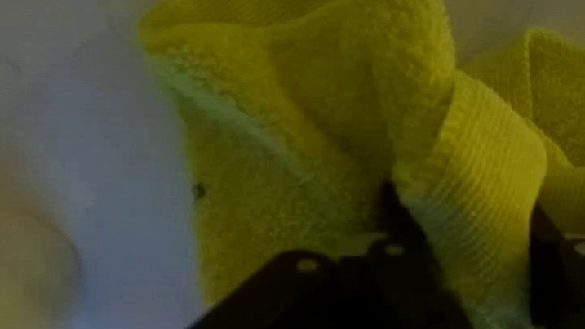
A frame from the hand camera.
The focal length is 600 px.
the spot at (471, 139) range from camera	136 millimeters
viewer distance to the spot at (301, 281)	115 millimeters
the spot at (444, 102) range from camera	139 millimeters
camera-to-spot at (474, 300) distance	139 millimeters
